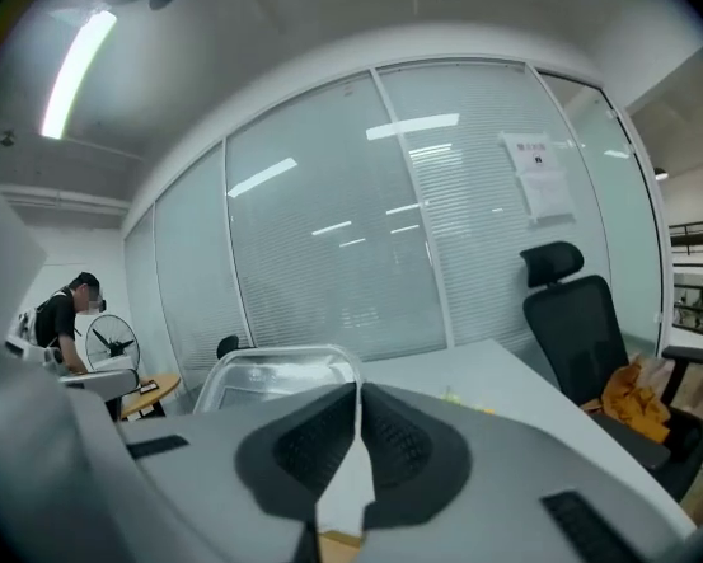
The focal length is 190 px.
Measured from the camera, the spot at 261,324 is 105.1 centimetres away.
Between the spot at 228,299 and the spot at 467,317, the one more in the foreground is the spot at 467,317.
From where the picture was taken, the spot at 324,258 is about 93.8 centimetres away.
The spot at 352,237 has a depth from the camera of 89.9 centimetres.
From the viewpoint of this photo, the spot at 528,231 is 69.5 centimetres away.
Relative to the camera, the spot at 437,191 sits at a depth of 79.4 centimetres.
